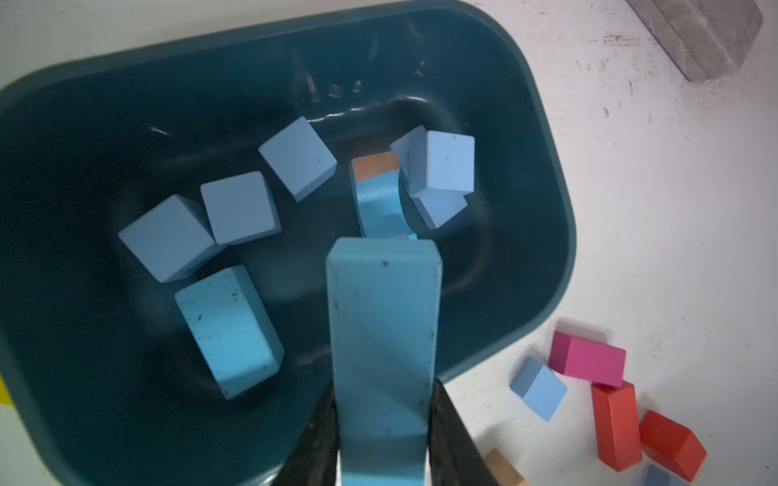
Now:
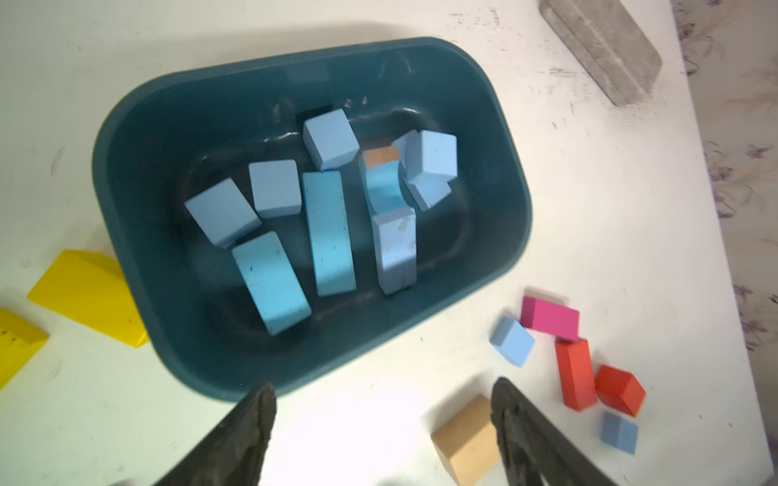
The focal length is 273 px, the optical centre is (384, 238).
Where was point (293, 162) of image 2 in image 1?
[260, 175]
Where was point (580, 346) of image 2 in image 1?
[624, 392]
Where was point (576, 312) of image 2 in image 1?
[622, 352]
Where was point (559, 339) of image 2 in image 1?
[598, 385]
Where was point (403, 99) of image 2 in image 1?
[408, 84]
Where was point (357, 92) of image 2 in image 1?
[346, 76]
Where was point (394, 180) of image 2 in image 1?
[393, 194]
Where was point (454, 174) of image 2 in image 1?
[469, 188]
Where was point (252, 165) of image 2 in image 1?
[204, 186]
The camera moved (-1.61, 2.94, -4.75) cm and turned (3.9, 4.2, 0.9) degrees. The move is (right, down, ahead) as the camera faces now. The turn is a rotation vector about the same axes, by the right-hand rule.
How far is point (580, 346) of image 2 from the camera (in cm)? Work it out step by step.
Match in image 1: (624, 392)
Lens distortion: small, but non-square pixels can throw off triangulation
Estimated depth ≈ 27.4 cm
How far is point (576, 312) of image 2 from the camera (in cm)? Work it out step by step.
Match in image 1: (622, 352)
Lens distortion: small
Without the rotation = (622, 352) rotated by (-3.9, -4.2, -0.9) degrees = (597, 363)
Shift in y = 363 - 312 = 51 px
Pixels from centre = 363 - 238 = 125 px
Depth = (focal length × move down - pixels from centre × move ahead) / shift = (273 × 2.94 - 125 × (-4.75)) / 51 = (802.62 - (-593.75)) / 51 = 1396.37 / 51 = 27.4 cm
